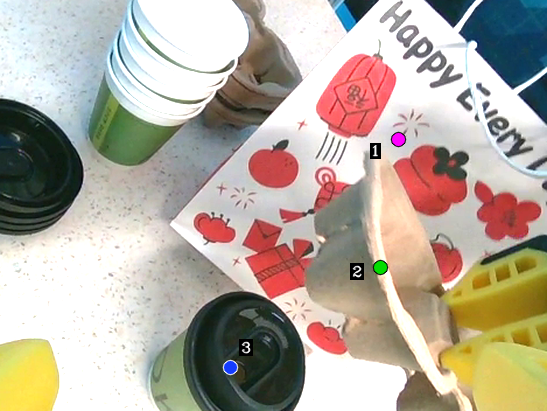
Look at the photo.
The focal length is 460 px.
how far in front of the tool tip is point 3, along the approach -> 13.2 cm
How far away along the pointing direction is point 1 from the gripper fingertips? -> 20.4 cm
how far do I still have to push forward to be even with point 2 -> 7.1 cm
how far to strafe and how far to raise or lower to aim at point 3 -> 2.0 cm to the left, then 14.6 cm down
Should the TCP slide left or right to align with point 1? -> right
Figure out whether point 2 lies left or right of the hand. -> right
